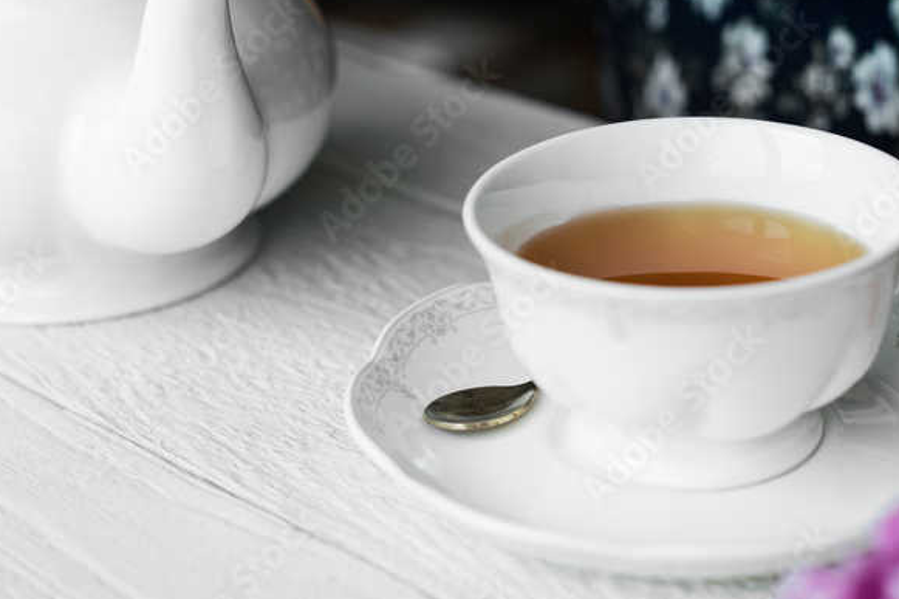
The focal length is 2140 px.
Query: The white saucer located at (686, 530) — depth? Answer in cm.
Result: Depth: 44.9 centimetres.
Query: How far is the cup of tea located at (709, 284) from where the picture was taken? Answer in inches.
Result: Close to 18.9 inches.
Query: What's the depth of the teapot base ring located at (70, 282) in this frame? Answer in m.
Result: I'd say 0.563 metres.
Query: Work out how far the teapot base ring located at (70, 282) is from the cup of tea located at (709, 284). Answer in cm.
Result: roughly 18.2 centimetres
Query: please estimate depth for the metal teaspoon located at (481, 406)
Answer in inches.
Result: 19.3 inches, roughly.
